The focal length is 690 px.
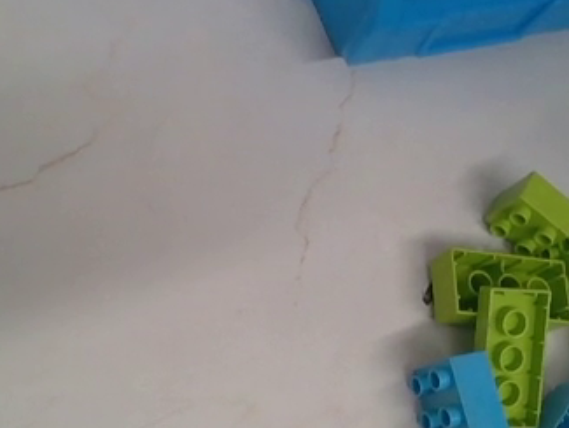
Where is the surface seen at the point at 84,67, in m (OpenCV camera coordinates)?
(-0.092, -0.067, 0.319)

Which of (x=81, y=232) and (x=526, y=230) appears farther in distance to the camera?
(x=526, y=230)

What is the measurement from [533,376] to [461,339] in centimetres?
3.6

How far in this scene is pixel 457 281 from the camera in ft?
1.067

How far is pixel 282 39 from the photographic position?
36.3 centimetres

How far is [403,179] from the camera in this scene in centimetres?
35.4

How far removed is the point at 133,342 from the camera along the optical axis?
278 millimetres

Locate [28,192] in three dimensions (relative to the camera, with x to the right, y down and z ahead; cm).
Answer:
(-10.8, -0.9, 28.7)

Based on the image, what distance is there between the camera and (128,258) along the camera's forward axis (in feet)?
0.953

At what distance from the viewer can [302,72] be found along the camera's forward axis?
35.9cm

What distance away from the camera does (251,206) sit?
1.049 feet

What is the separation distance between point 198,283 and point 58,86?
4.31 inches

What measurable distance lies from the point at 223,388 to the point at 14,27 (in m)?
0.188

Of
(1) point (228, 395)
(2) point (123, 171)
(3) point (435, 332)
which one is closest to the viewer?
(1) point (228, 395)

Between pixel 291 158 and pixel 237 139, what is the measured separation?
0.028m

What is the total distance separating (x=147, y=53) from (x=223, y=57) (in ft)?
0.123

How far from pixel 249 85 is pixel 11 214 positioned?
0.431 ft

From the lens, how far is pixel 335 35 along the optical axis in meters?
0.364

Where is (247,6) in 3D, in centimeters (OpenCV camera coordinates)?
(-1.9, -10.8, 36.4)

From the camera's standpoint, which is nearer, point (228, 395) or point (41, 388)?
point (41, 388)

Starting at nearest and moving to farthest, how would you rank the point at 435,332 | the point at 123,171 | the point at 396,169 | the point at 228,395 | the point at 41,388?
the point at 41,388 < the point at 228,395 < the point at 123,171 < the point at 435,332 < the point at 396,169

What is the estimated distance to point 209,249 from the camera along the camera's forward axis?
0.304 metres

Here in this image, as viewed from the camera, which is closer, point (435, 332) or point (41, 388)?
point (41, 388)
